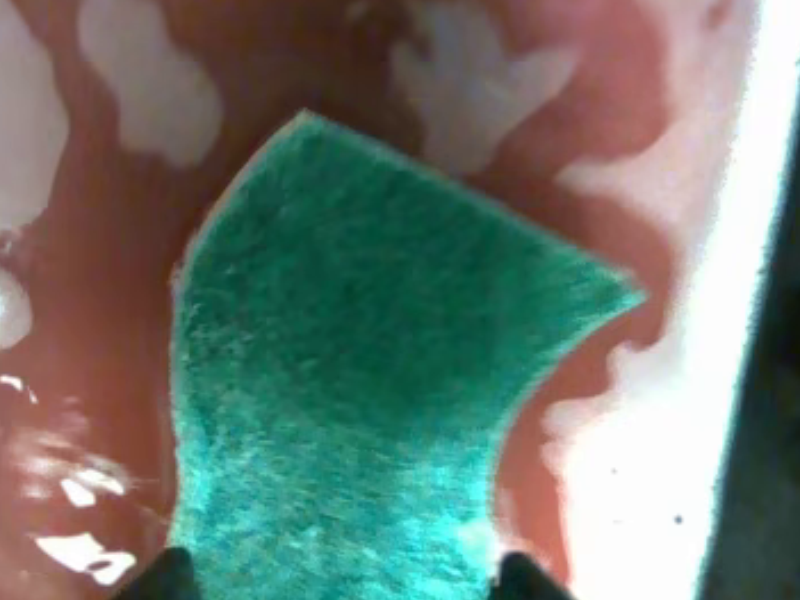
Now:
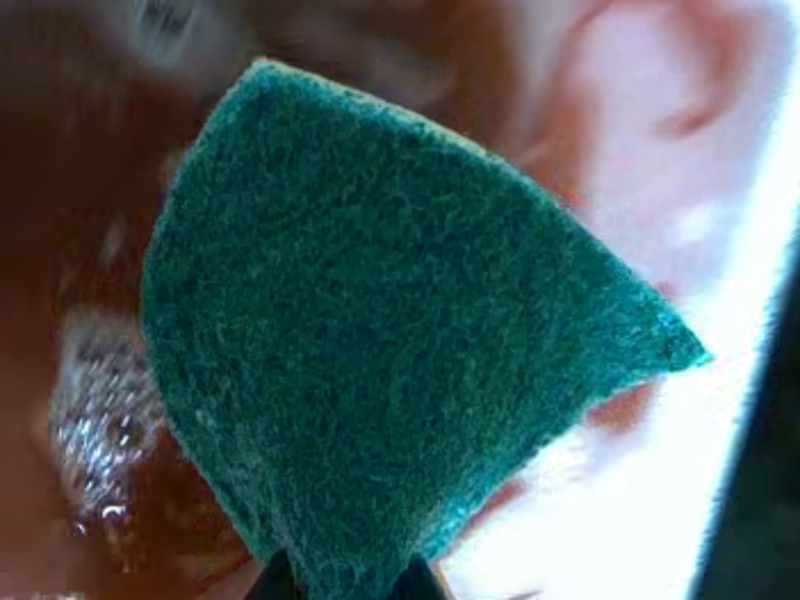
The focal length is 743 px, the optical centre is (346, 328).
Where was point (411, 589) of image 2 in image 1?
on the gripper
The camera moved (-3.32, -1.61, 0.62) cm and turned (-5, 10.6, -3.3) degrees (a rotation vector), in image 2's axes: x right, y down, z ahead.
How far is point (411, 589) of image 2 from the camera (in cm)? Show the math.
In image 1: it moves with the camera, so can't triangulate
Depth by eye: about 7.9 cm
